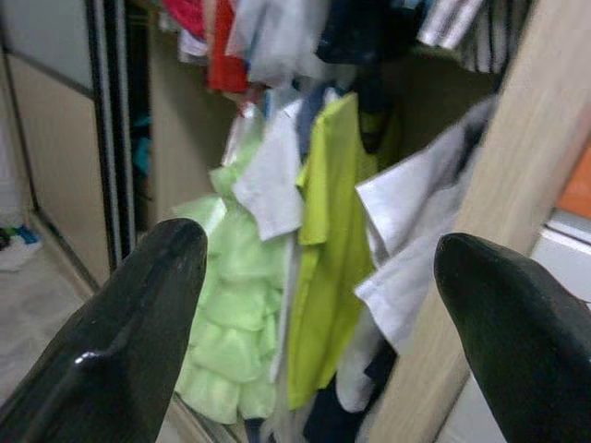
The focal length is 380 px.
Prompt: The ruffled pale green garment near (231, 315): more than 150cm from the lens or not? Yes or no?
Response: no

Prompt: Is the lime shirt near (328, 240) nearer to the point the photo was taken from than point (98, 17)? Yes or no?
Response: yes

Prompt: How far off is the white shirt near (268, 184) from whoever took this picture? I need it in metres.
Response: 0.594m

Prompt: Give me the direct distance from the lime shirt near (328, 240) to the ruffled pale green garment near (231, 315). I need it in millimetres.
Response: 206mm

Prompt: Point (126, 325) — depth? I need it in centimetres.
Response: 5.9cm

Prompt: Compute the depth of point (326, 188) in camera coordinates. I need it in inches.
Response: 21.3in

